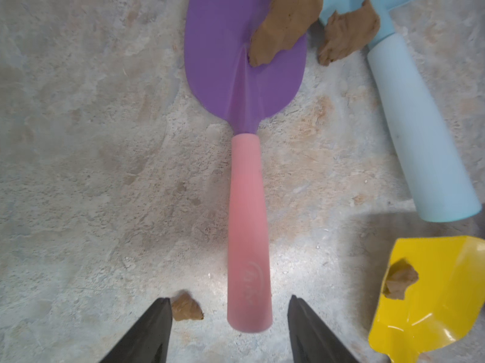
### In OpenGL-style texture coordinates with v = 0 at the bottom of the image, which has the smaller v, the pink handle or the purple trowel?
the pink handle

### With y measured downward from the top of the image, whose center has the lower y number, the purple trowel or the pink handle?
the purple trowel

